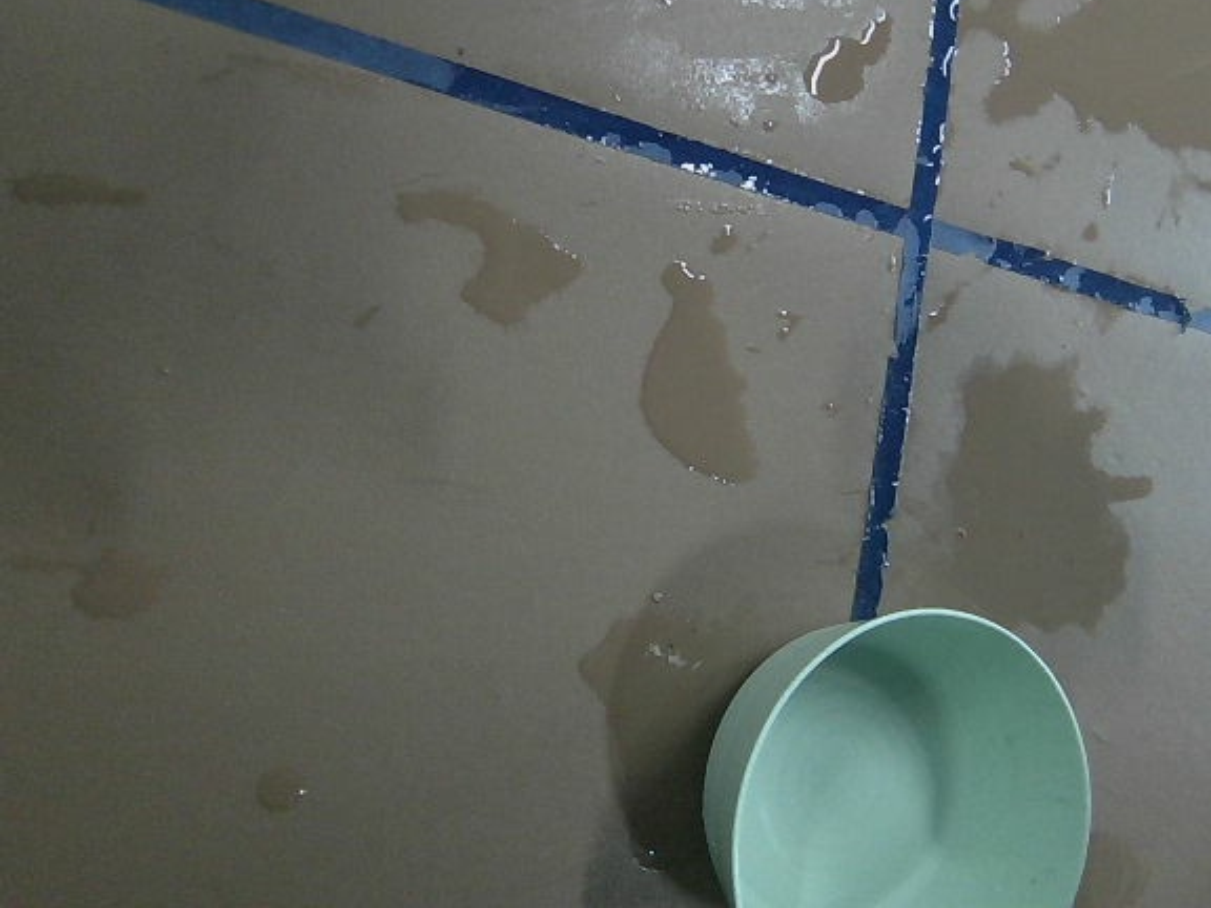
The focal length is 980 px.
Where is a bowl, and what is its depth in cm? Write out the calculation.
Position in the image: (898, 766)
Endpoints: (711, 758), (1085, 758)
Apparent size = 1085 − 711 = 374 px
Actual size ≈ 11.5 cm
Distance = focal length × actual size ÷ apparent size = 980 × 11.5 ÷ 374 = 30.1 cm
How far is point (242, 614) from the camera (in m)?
0.25
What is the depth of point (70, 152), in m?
0.24
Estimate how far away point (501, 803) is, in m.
0.27
